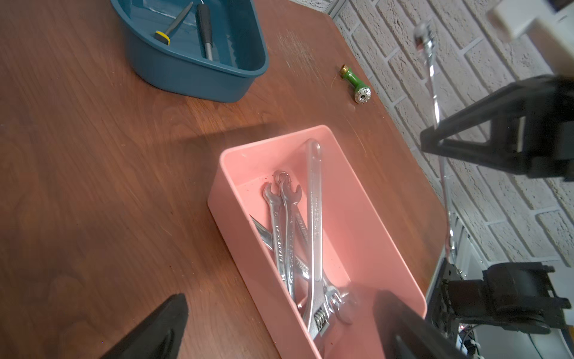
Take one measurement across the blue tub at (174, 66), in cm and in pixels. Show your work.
Actual size ≈ 15.5 cm
Edges: (126, 51), (266, 51)
Size in pixels = 266 - 126 = 140 px
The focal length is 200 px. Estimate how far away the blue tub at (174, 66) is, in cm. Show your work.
Depth = focal length × actual size / size in pixels = 200 × 15.5 / 140 = 22.1 cm
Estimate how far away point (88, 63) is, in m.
0.204
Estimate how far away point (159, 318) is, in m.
0.072
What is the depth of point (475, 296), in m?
0.357
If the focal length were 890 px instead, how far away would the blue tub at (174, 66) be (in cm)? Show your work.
Depth = focal length × actual size / size in pixels = 890 × 15.5 / 140 = 98.5 cm
